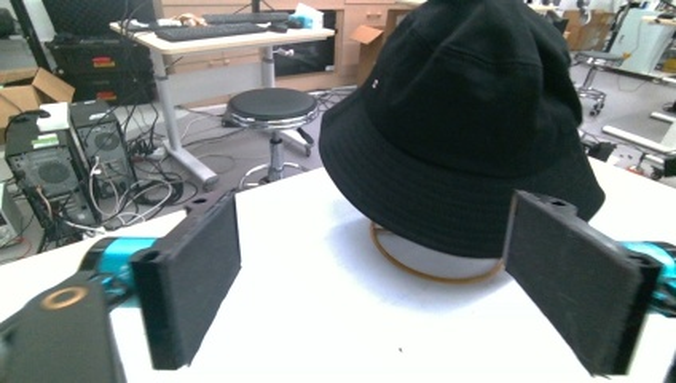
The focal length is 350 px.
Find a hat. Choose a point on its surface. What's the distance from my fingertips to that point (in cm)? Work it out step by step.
Where the fingertips would meet: at (369, 210), depth ≈ 11.2 cm
Hat: at (464, 120), depth ≈ 26.4 cm
Forward = object depth - fingertip depth = 26.4 - 11.2 = 15.2 cm
Right of the fingertips ≈ 8.7 cm
Down from the fingertips ≈ -6.0 cm
Total distance = √(forward² + right² + down²) = √(15.2² + 8.7² + (-6.0)²) = 18.5 cm
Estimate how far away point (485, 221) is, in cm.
28.1
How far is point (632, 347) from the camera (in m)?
0.066
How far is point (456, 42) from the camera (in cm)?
25.7
